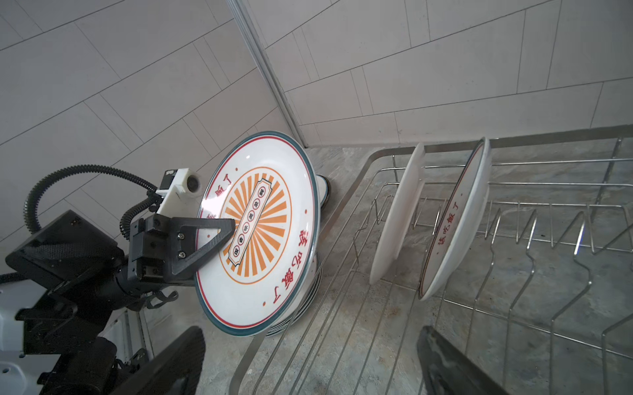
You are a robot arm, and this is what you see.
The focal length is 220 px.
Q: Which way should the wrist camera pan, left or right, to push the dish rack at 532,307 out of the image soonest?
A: left
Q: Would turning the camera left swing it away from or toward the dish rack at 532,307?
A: away from
